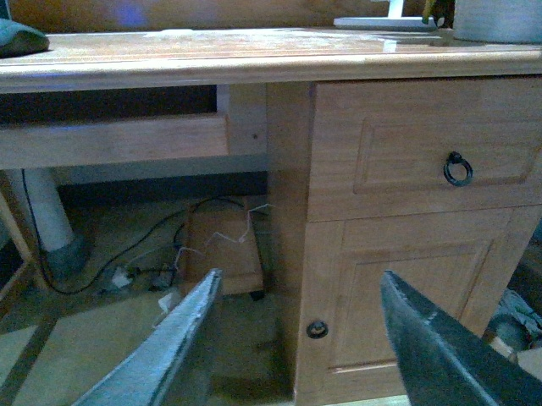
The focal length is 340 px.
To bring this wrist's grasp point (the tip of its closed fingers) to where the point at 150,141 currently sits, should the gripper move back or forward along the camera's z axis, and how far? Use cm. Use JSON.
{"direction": "forward", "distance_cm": 27.1}

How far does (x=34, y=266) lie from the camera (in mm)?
1107

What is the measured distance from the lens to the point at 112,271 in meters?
1.24

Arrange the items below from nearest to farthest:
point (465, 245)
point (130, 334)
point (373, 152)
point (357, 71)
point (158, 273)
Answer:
1. point (357, 71)
2. point (373, 152)
3. point (465, 245)
4. point (130, 334)
5. point (158, 273)

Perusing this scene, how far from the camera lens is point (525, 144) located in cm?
45.9

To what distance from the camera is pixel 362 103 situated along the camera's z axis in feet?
1.30

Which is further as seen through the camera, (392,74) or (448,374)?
(392,74)

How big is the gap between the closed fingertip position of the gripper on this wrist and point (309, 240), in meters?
0.41

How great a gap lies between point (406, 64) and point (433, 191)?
20.5 cm

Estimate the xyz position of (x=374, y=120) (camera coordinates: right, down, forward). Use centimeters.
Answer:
(12.6, -10.6, 41.1)

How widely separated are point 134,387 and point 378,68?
363mm

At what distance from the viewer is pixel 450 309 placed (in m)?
0.64

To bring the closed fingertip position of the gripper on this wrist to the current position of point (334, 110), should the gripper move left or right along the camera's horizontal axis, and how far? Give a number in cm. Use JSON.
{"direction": "right", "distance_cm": 6.7}

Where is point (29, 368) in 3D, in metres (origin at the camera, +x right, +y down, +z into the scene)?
(-0.655, 0.437, 0.904)

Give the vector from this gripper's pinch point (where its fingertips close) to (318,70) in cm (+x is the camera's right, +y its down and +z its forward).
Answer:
(4.0, -15.9, 23.6)

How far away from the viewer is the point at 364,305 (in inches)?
23.71

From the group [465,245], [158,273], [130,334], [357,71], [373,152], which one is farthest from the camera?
[158,273]

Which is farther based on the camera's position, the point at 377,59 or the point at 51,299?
the point at 51,299

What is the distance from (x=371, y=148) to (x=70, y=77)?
0.35 m

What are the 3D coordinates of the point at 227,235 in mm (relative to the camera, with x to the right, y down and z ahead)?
(-157, 102, 1205)

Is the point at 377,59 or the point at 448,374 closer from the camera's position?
the point at 448,374

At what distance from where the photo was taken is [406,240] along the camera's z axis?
531 millimetres

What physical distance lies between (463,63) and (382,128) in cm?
10.7

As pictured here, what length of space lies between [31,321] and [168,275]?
1.428 ft

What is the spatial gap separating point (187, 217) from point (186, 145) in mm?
967

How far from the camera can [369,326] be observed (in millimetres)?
635

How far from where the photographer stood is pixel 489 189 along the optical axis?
1.626 ft
